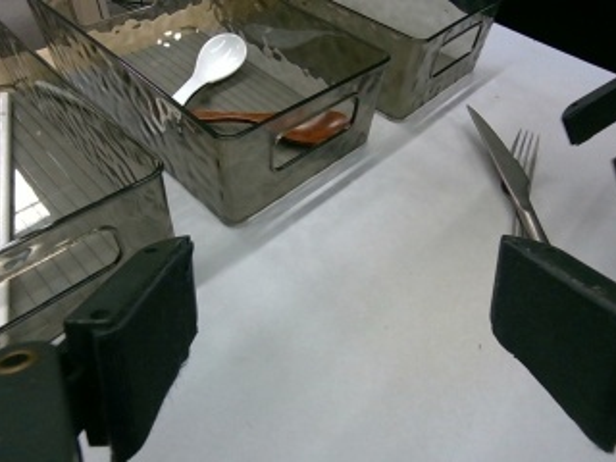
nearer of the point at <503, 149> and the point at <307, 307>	point at <307, 307>
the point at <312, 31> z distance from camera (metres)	0.34
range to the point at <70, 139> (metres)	0.31
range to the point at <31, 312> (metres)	0.20
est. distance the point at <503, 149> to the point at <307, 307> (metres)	0.22
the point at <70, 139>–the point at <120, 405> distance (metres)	0.30
